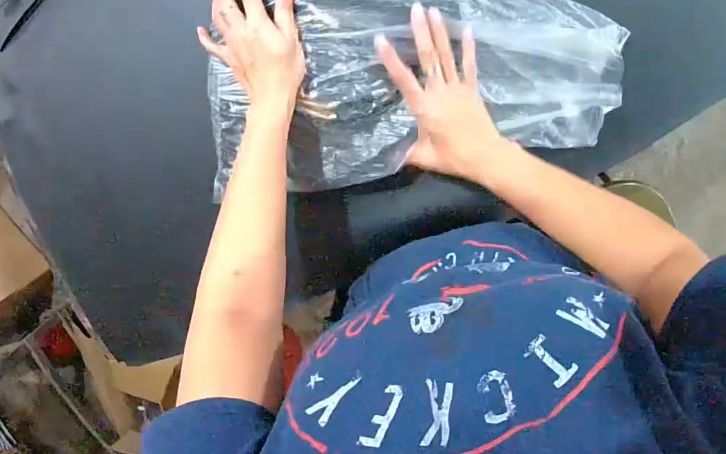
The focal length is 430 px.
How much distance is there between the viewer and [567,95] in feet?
1.362

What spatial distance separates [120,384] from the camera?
4.200 feet

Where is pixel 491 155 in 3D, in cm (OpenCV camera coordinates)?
(12.1, -6.5, 38.3)

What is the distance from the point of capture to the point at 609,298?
0.240m

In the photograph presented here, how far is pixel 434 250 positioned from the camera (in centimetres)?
39.1

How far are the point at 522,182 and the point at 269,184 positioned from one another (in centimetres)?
23.1

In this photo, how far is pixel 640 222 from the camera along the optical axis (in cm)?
33.1

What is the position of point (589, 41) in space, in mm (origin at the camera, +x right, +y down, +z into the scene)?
(255, -195, 389)

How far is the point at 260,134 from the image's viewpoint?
0.372m

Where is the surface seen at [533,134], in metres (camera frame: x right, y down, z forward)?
(0.188, -0.097, 0.433)

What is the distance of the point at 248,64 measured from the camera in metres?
0.380

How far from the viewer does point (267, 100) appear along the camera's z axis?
14.78 inches

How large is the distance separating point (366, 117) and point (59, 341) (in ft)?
4.825

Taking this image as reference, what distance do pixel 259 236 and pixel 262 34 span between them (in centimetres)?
19.2

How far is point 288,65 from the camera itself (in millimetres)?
377
